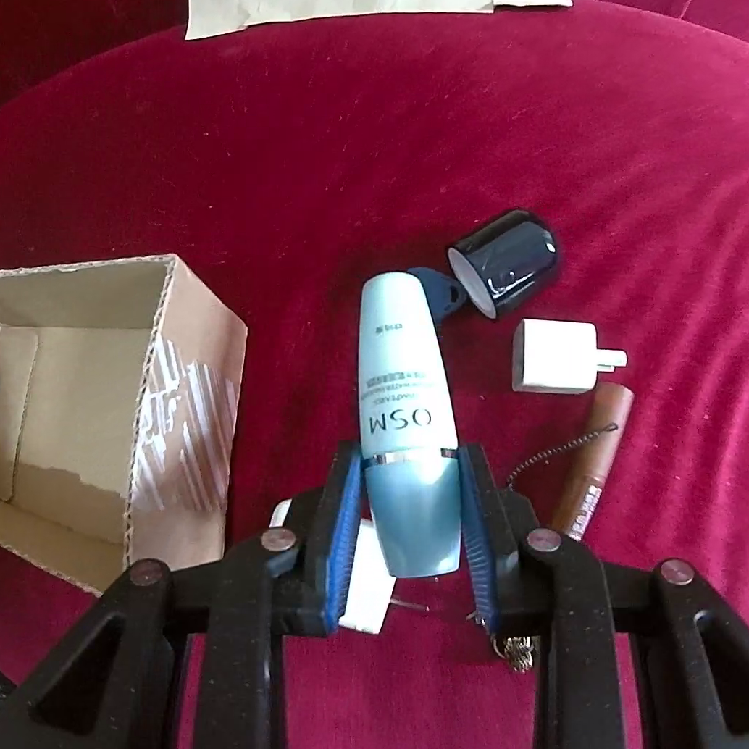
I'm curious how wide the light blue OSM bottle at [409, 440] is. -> 1.0 inches
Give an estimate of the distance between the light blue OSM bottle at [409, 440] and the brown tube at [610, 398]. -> 3.9 inches
